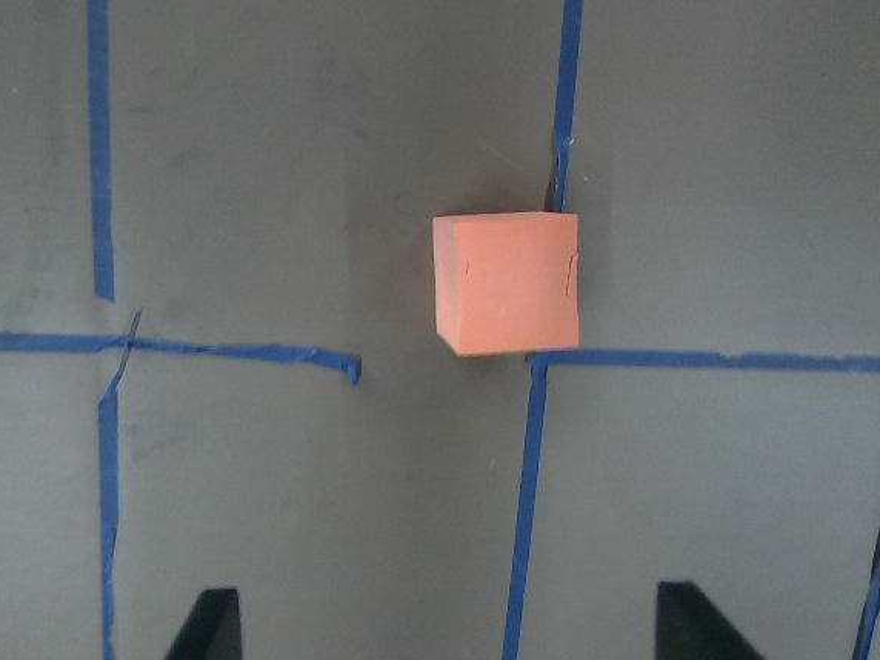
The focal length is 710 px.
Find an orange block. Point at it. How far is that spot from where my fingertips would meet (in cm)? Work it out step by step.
Where the fingertips would meet: pixel (443, 604), depth ≈ 16.0 cm
Orange block: pixel (505, 266), depth ≈ 32.9 cm
Ahead = object depth - fingertip depth = 32.9 - 16.0 = 16.9 cm
Right of the fingertips ≈ 4.1 cm
Down from the fingertips ≈ -9.5 cm
Straight-line distance = √(ahead² + right² + down²) = √(16.9² + 4.1² + (-9.5)²) = 19.8 cm
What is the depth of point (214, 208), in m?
0.37
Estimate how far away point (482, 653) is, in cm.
43.7
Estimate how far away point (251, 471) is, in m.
0.40
